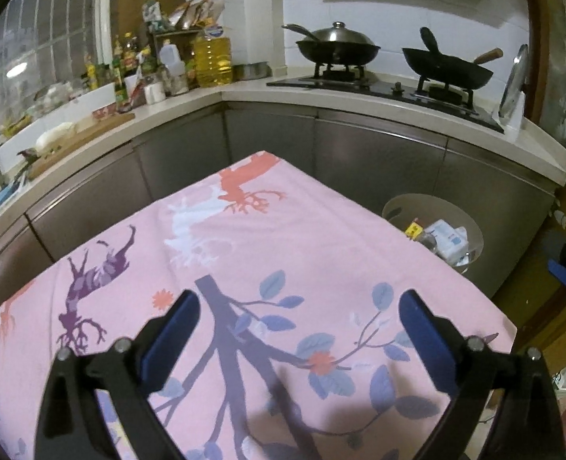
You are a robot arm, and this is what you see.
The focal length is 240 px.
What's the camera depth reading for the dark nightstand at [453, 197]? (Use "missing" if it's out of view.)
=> missing
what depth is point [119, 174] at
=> ~0.577 metres
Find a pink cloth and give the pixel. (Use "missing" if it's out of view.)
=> [254, 255]
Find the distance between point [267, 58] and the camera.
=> ~1.029 metres
